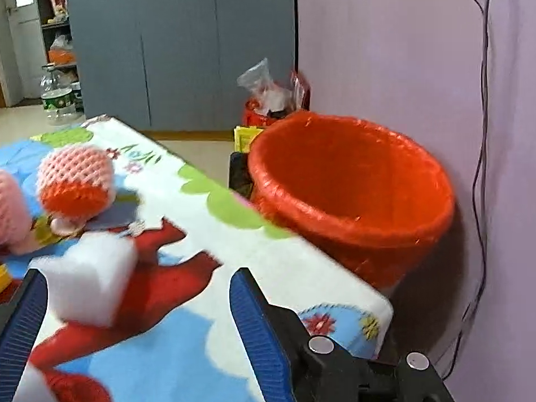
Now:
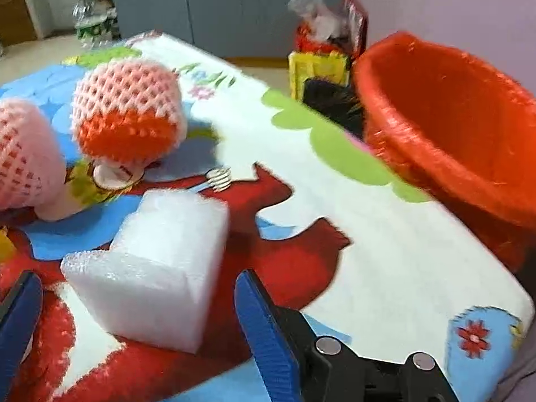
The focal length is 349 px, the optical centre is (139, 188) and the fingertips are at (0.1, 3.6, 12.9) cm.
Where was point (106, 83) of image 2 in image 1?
[61, 161]
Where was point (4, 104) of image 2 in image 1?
out of view
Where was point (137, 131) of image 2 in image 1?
[80, 195]
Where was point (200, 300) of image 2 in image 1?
[114, 299]
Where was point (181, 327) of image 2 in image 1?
[102, 314]
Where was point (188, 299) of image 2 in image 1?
[107, 299]
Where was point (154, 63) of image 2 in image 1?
[95, 147]
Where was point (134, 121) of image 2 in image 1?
[79, 188]
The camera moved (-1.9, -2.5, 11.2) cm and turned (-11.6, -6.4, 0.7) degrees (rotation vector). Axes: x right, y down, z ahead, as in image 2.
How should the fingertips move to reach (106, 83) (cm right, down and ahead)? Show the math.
Match in image 1: (61, 161)
Lens distortion: small
Without the rotation = (61, 161) rotated by (11.6, 6.4, -0.7) degrees = (98, 90)
Shift in x = 98 - 106 = -8 px, too small to triangulate
Estimated depth ~ 24.0 cm
Right of the camera ~ -2.4 cm
Down from the camera ~ -7.5 cm
From the fingertips = (right, down, depth) - fingertips = (-2.4, -7.5, 24.0) - (0.1, 3.6, 12.9) = (-2.5, -11.1, 11.1) cm
Would the fingertips close on that exact spot? no
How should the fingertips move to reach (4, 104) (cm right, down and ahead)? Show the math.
Match in image 1: out of view, so can't triangulate
Estimated depth ~ 21.9 cm
Right of the camera ~ -9.2 cm
Down from the camera ~ -5.7 cm
From the fingertips = (right, down, depth) - fingertips = (-9.2, -5.7, 21.9) - (0.1, 3.6, 12.9) = (-9.3, -9.3, 9.0) cm
Would the fingertips close on that exact spot? no
